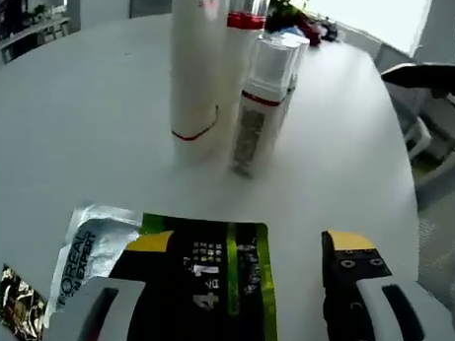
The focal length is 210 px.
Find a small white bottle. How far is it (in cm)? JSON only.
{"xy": [264, 94], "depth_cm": 13.1}
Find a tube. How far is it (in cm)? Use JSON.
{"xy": [206, 16], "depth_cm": 10.9}
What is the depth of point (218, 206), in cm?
16.1
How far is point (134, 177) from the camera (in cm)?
16.3
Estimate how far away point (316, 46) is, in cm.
81.2
